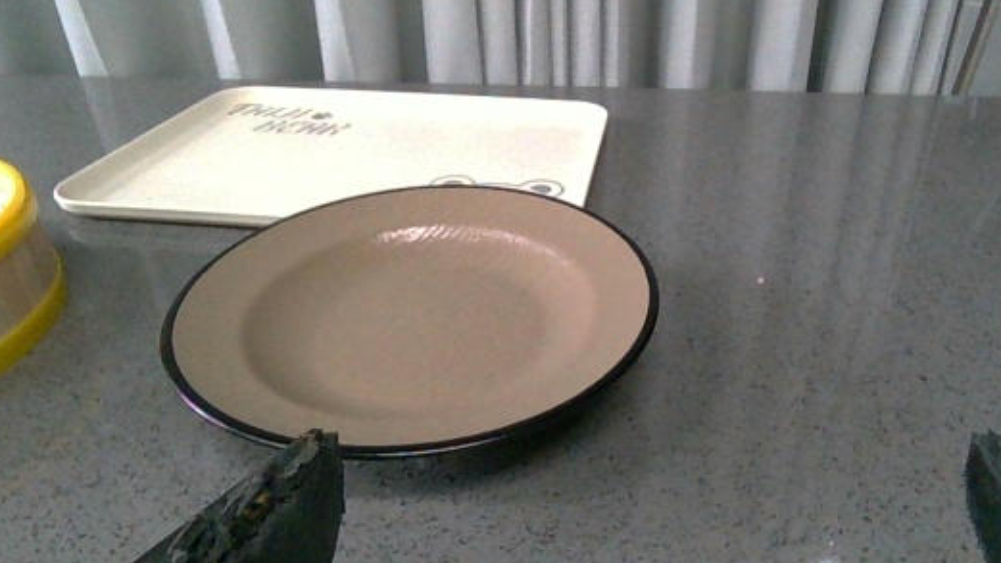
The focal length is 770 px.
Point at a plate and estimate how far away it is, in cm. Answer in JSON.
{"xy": [419, 319], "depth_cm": 39.3}
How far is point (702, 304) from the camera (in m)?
0.438
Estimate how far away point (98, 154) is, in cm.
62.1
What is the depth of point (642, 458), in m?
0.330
